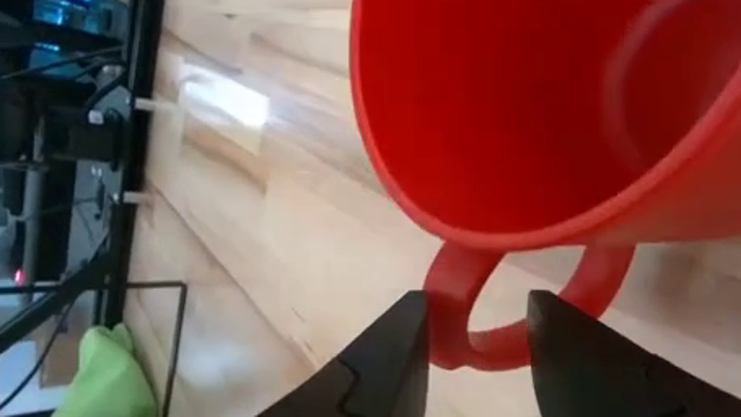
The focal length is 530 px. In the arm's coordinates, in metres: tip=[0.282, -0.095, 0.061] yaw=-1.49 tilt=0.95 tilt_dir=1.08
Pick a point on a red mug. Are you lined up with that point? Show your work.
Red mug: pixel (632, 80)
Where the gripper would land if lowered straight down: (486, 310)
Gap right in the picture ~ 0.005 m
Gap up in the picture ~ 0.061 m
Picture right, in the arm's axes = (cos(yaw), sin(yaw)) = (cos(-1.49), sin(-1.49)) = (0.081, -0.997)
Picture up, in the arm's axes = (-sin(yaw), cos(yaw)) = (0.997, 0.081)
Move = gap right * picture right + gap up * picture up = 0.005 * (0.081, -0.997) + 0.061 * (0.997, 0.081) = (0.061, 0.000) m
New position = tip + move = (0.282, -0.095) + (0.061, 0.000) = (0.343, -0.095) m
Distance to move = sqrt(0.061**2 + 0.000**2) = 0.061 m
Lined up (within 0.02 m)? 0.061 >= 0.02, so no
